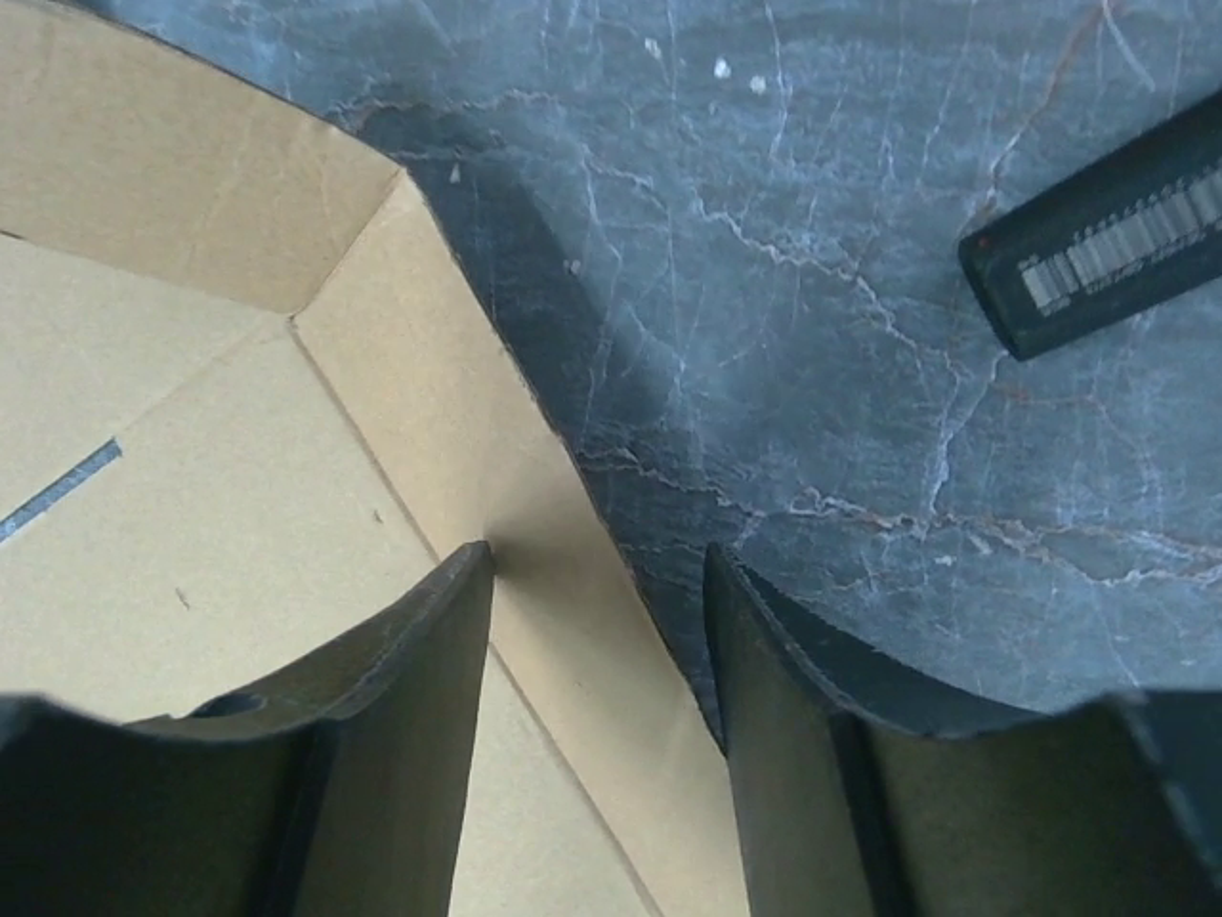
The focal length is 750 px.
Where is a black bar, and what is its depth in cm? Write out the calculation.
Position in the image: (1117, 232)
Opposite edges: (1084, 169), (1161, 303)
Span in the image = sqrt((1161 - 1084)^2 + (303 - 169)^2) = 155 px
Real span ≈ 2.5 cm
Depth = focal length * real span / span in the image = 750 * 2.5 / 155 = 12.1 cm
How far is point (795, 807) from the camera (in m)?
0.081
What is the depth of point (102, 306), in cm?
17.3
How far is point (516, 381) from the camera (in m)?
0.137
